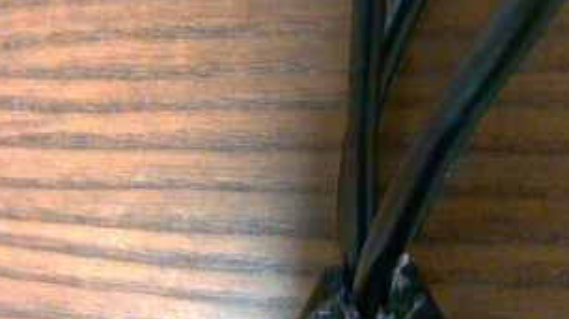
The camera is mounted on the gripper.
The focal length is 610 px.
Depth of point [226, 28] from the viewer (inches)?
3.9 inches
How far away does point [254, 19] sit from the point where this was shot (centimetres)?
9.7 centimetres
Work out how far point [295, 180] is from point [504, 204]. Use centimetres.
3.3 centimetres
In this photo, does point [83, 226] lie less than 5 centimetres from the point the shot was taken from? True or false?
False
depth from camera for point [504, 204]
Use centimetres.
8.8 centimetres
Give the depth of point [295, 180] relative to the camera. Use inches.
3.9 inches
